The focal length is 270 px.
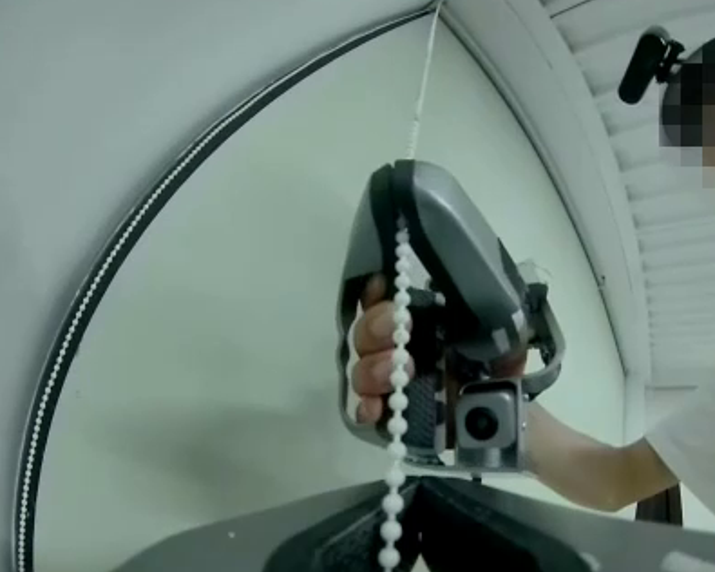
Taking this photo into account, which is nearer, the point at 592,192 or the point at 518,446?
the point at 518,446

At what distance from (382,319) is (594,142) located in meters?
1.49

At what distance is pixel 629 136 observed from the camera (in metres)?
0.91

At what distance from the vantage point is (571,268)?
0.98 metres

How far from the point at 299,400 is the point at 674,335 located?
318.3 centimetres

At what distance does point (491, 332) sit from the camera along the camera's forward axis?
0.433ft

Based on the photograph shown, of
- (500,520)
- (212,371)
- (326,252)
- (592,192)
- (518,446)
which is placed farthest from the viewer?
(592,192)

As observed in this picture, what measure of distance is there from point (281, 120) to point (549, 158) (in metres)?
1.24

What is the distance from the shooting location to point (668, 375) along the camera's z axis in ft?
5.57

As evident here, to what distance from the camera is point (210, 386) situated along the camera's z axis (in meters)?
0.22

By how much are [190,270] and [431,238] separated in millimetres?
219

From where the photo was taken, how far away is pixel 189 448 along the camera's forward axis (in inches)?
7.48

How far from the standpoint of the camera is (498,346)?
0.446 ft

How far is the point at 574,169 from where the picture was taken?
1.03 meters

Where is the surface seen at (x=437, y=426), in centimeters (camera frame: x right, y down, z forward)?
(4.4, 8.0, 13.7)

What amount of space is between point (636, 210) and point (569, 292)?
3.151 feet

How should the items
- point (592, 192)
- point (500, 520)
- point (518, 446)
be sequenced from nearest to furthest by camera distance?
point (500, 520)
point (518, 446)
point (592, 192)

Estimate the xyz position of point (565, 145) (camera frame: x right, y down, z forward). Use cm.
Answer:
(88.6, -69.3, 98.3)

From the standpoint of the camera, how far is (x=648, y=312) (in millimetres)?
1493

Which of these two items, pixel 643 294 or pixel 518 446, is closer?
pixel 518 446

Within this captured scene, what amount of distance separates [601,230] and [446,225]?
1.69 metres

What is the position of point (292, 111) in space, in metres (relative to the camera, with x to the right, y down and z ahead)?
(-0.089, -0.223, 0.338)
